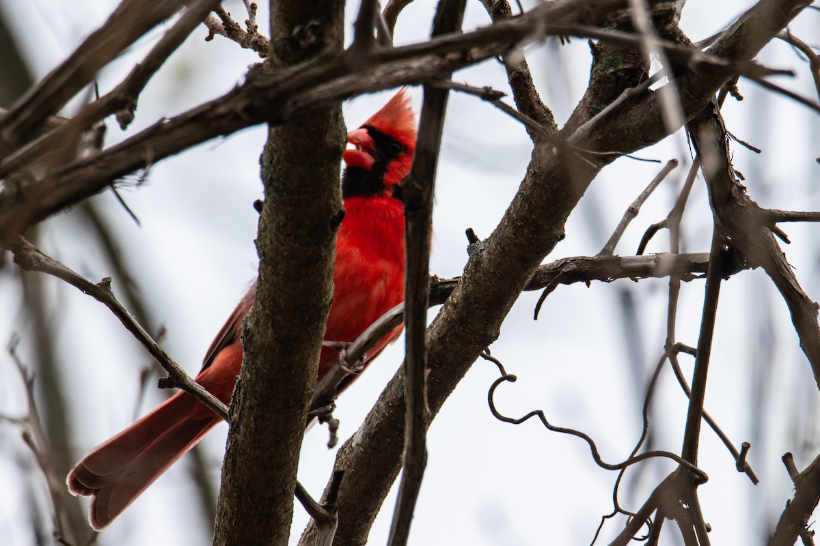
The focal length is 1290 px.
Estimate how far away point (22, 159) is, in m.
0.40
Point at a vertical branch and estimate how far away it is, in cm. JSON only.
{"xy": [704, 350], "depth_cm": 54.2}
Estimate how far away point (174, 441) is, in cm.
87.5
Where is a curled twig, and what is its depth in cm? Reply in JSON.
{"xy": [578, 433], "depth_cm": 58.6}
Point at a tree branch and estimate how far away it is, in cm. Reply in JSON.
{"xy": [124, 317], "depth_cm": 53.4}
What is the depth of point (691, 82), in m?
0.53
